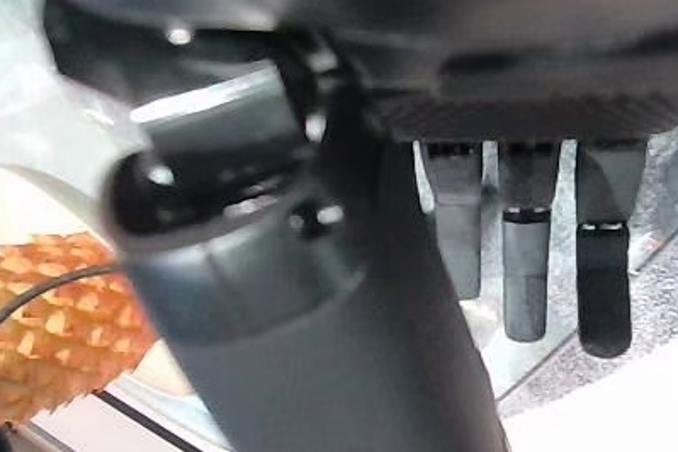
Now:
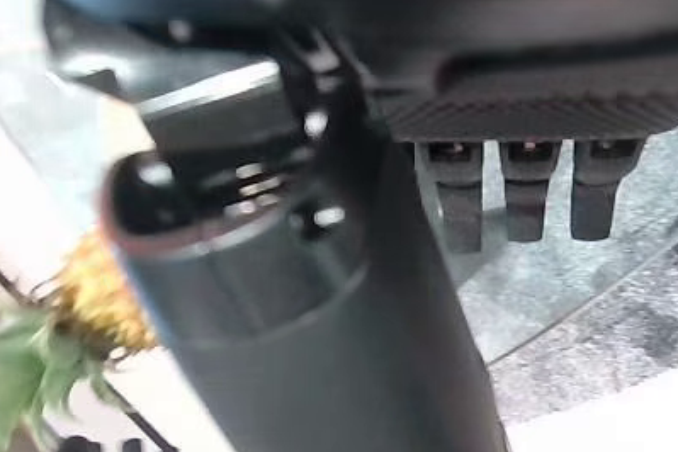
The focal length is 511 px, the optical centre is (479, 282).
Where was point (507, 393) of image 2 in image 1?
[534, 374]
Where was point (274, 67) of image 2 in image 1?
moved
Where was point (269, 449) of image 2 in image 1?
on the gripper
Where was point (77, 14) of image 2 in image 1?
on the gripper
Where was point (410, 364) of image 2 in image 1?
on the gripper
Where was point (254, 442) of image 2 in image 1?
on the gripper
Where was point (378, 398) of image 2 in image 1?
on the gripper
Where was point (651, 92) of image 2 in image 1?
on the gripper
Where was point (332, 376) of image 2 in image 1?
on the gripper
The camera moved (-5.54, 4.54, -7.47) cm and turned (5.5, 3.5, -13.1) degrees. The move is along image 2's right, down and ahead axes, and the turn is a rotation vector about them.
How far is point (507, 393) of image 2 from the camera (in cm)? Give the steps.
Match in image 1: (534, 374)
Lens distortion: small
Without the rotation = (534, 374) rotated by (-5.5, -3.5, 13.1) degrees = (475, 432)
Shift in y = 432 - 393 = 39 px
Pixels from centre = 432 - 282 = 150 px
Depth = (focal length × move down - pixels from centre × move ahead) / shift = (511 × 4.54 - 150 × (-7.47)) / 39 = (2319.94 - (-1120.5)) / 39 = 3440.44 / 39 = 88.2 cm
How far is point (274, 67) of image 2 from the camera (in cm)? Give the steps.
Match in image 1: it moved, so can't triangulate
Estimated depth ≈ 5.0 cm
